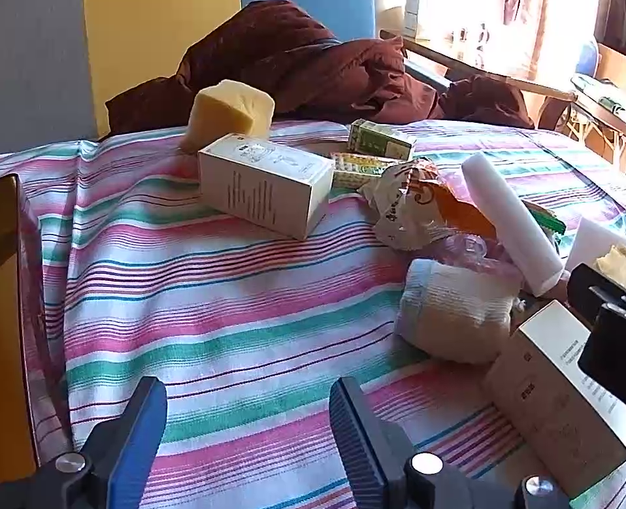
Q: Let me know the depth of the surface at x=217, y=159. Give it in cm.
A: It's 29.7 centimeters away.
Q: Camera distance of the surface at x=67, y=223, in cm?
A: I'd estimate 30.1 centimeters.
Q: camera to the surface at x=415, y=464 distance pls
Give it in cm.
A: It's roughly 7.2 centimeters from the lens.
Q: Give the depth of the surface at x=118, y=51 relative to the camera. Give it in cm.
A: Close to 78.5 centimeters.
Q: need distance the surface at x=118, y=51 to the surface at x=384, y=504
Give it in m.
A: ~1.009 meters
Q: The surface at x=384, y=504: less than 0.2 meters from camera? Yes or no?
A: Yes.
